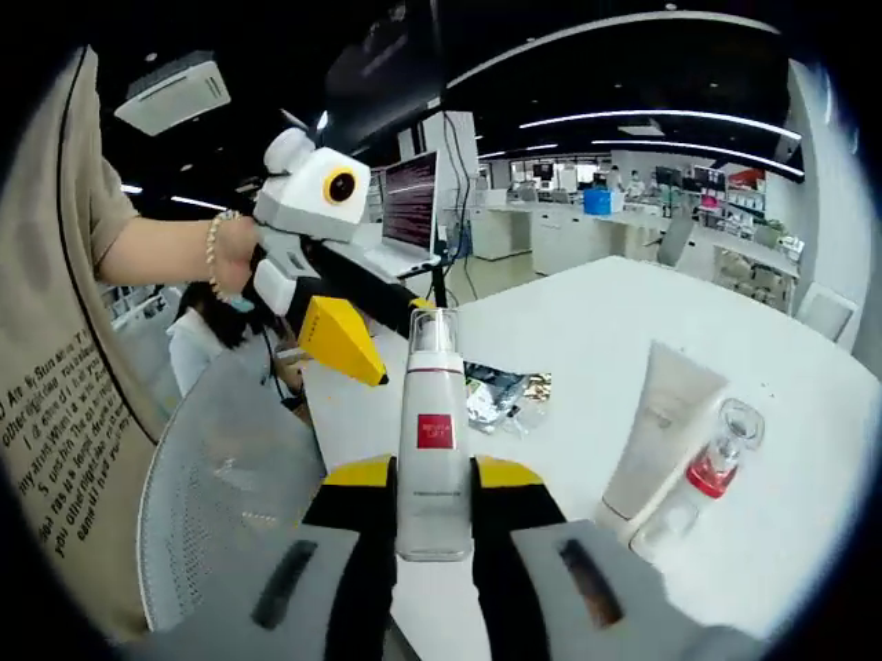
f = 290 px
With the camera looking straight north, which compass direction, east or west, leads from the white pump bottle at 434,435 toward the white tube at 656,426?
East
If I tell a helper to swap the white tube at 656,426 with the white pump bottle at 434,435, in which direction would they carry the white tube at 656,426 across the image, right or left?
Left
